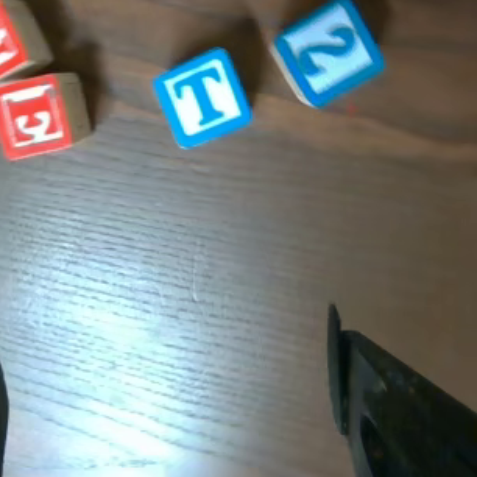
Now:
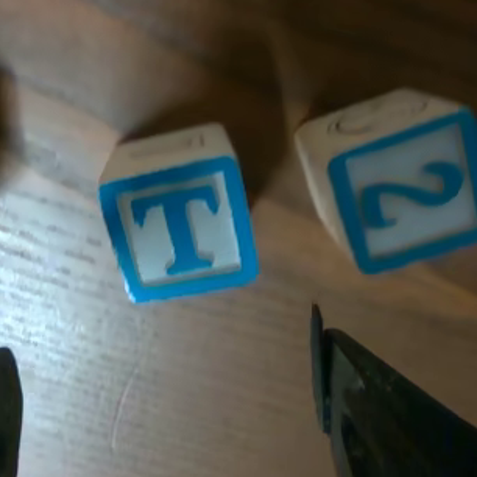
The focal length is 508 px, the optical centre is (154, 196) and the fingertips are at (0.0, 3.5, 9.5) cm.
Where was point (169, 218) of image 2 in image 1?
[195, 91]
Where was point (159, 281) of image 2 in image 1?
[196, 133]
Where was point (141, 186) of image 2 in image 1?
[176, 74]
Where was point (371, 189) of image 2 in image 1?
[304, 51]
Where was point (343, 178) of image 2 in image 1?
[286, 48]
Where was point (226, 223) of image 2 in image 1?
[227, 88]
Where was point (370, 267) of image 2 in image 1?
[317, 100]
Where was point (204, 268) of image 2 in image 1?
[220, 118]
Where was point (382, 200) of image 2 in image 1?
[312, 56]
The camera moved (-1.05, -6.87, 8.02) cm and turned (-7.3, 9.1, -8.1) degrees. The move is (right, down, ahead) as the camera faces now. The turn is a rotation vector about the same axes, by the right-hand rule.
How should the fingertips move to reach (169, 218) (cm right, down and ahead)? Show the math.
Same point in image 1: (195, 91)
Lens distortion: small
Without the rotation = (195, 91) rotated by (7.3, -9.1, 8.1) degrees = (134, 23)
Shift in y = 23 - 218 = -195 px
Pixels from centre = 23 - 196 = -173 px
Depth = (focal length * move down - pixels from centre * move ahead) / shift = (508 * (-6.87) - (-173) * 8.02) / (-195) = (-3489.96 - (-1387.46)) / (-195) = -2102.5 / (-195) = 10.8 cm
Right of the camera = (x - centre x) * depth / focal length = (169 - 154) * 10.8 / 508 = 0.3 cm
Down from the camera = (y - centre y) * depth / focal length = (218 - 196) * 10.8 / 508 = 0.5 cm
From the fingertips = (right, down, depth) - fingertips = (0.3, 0.5, 10.8) - (0.0, 3.5, 9.5) = (0.3, -3.0, 1.3) cm
Is that point where the fingertips would close? no
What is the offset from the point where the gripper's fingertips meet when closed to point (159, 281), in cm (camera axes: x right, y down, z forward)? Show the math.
Same point in image 1: (196, 133)
Lens distortion: small
Without the rotation = (196, 133) rotated by (7.3, -9.1, 8.1) degrees = (129, 67)
Shift in y = 67 - 281 = -214 px
Pixels from centre = 67 - 196 = -129 px
Depth = (focal length * move down - pixels from centre * move ahead) / shift = (508 * (-6.87) - (-129) * 8.02) / (-214) = (-3489.96 - (-1034.58)) / (-214) = -2455.38 / (-214) = 11.5 cm
Right of the camera = (x - centre x) * depth / focal length = (159 - 154) * 11.5 / 508 = 0.1 cm
Down from the camera = (y - centre y) * depth / focal length = (281 - 196) * 11.5 / 508 = 1.9 cm
From the fingertips = (right, down, depth) - fingertips = (0.1, 1.9, 11.5) - (0.0, 3.5, 9.5) = (0.1, -1.6, 2.0) cm
Is that point where the fingertips would close? no
